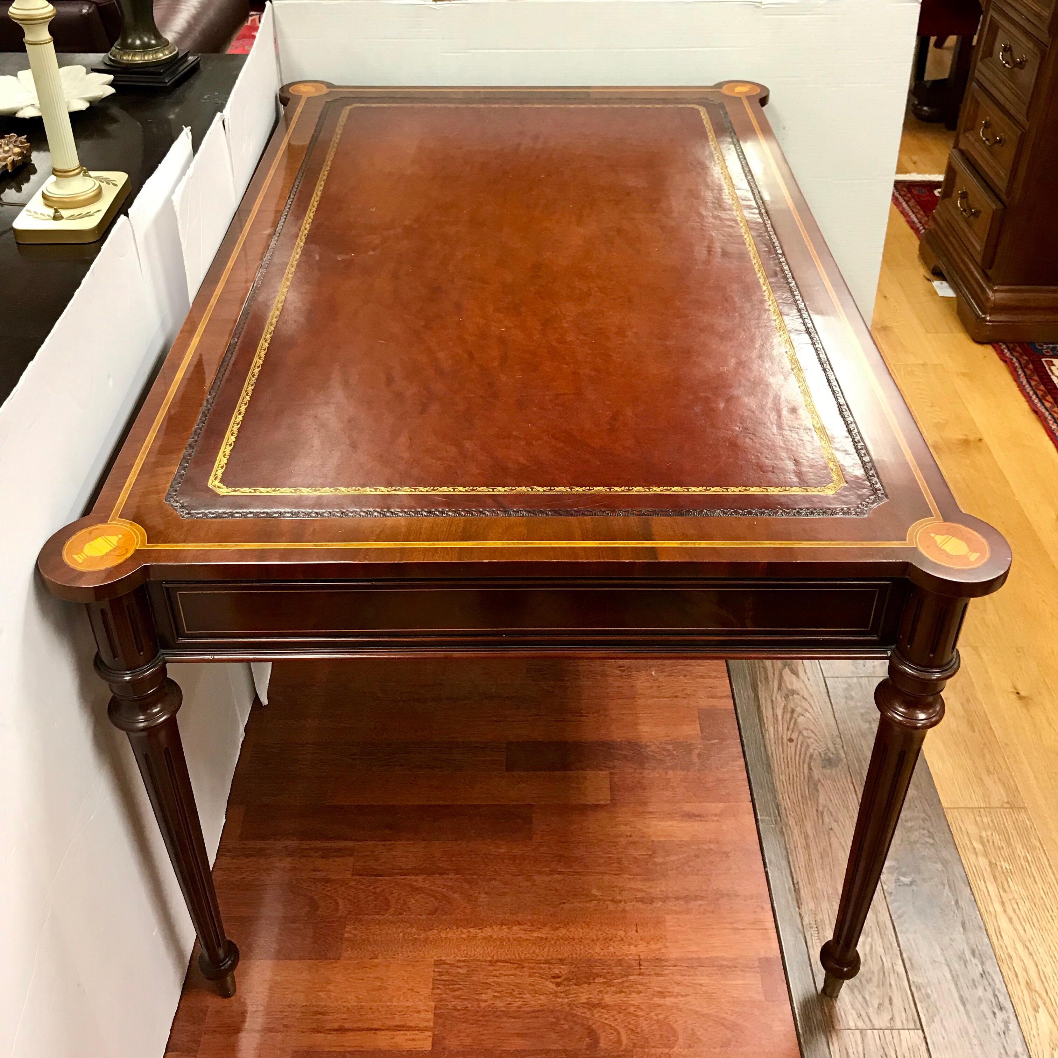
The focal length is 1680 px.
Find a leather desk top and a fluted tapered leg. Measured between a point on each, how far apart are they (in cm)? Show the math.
Leather desk top: at (523, 364), depth ≈ 209.6 cm
Fluted tapered leg: at (893, 764), depth ≈ 197.1 cm
Gap across the image ≈ 64.8 cm
Depth gap = 209.6 - 197.1 = 12.5 cm
Straight-line distance = sqrt(gap across the image^2 + depth gap^2) = sqrt(64.8^2 + 12.5^2) = 66.0 cm
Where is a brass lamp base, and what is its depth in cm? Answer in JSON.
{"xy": [73, 218], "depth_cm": 214.7}
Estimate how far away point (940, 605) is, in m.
1.82
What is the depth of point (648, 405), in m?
2.02
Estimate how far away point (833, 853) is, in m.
2.47
